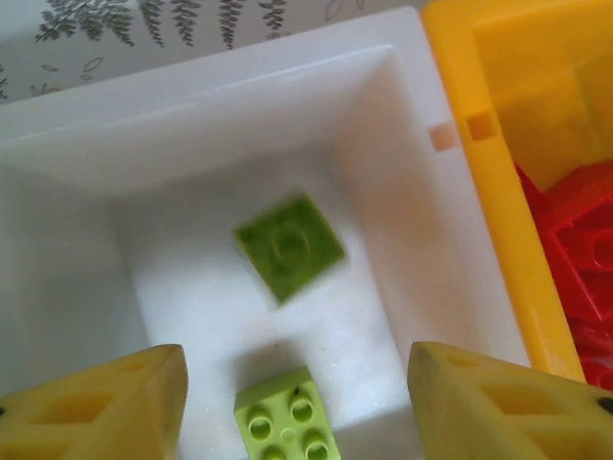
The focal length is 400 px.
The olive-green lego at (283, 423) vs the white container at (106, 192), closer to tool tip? The olive-green lego
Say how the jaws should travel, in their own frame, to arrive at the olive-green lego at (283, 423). Left: 0.2 inches, down: 2.3 inches and forward: 1.1 inches
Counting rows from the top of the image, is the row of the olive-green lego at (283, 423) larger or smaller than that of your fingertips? Larger
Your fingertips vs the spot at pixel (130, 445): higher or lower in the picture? Higher
